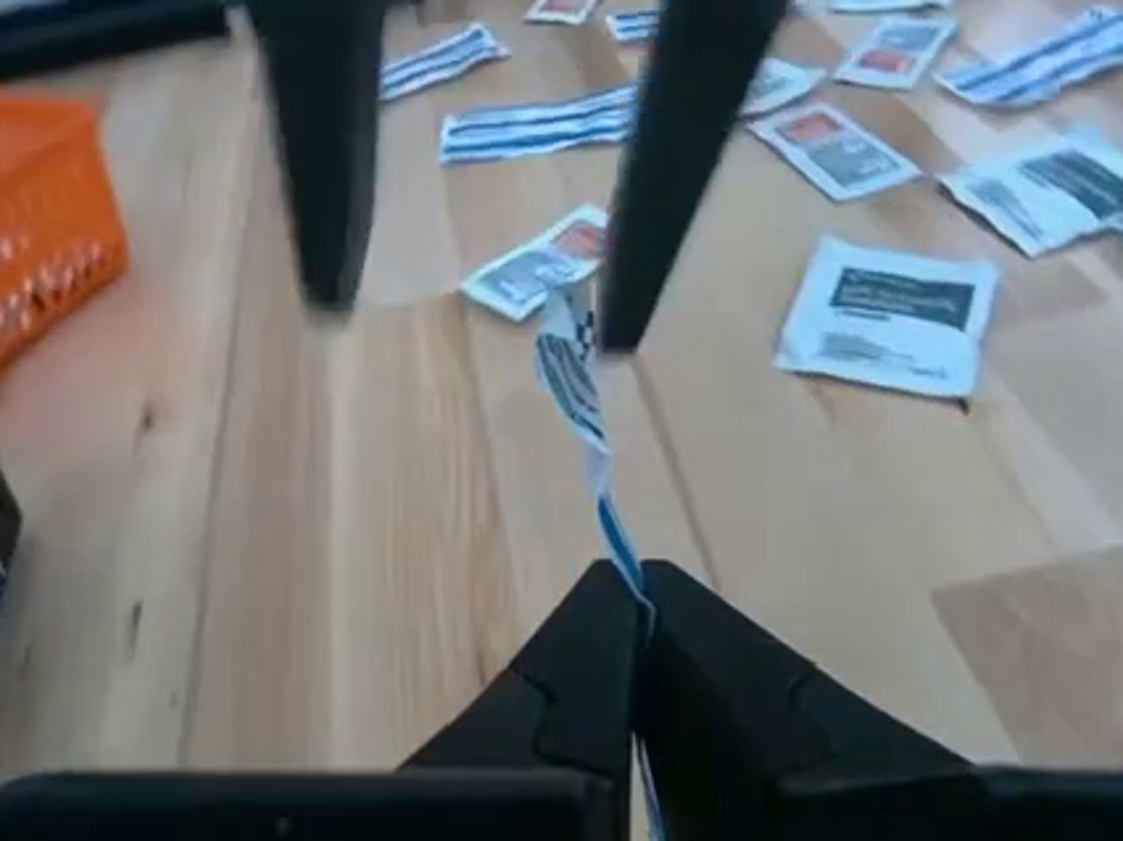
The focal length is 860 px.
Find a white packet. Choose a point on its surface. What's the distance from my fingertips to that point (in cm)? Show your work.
Where the fingertips would meet: at (638, 605), depth ≈ 11.0 cm
White packet: at (889, 315), depth ≈ 24.3 cm
Forward = object depth − fingertip depth = 24.3 − 11.0 = 13.3 cm
Right of the fingertips ≈ 8.4 cm
Down from the fingertips ≈ -5.9 cm
Straight-line distance = √(forward² + right² + down²) = √(13.3² + 8.4² + (-5.9)²) = 16.8 cm
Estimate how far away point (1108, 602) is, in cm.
17.7
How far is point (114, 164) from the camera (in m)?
0.39
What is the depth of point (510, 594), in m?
0.20
